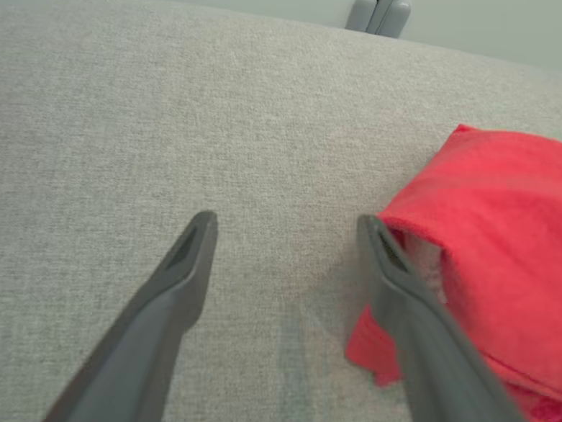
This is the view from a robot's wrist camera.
- farther from camera (the point at (359, 71) vs the point at (215, 381)): the point at (359, 71)
- the point at (144, 64) depth estimate: 8.4 inches
- the point at (415, 168) z-depth: 8.6 inches
- farther from lens, the point at (338, 142) or the point at (415, 380): the point at (338, 142)
- the point at (179, 256) camera depth: 3.6 inches
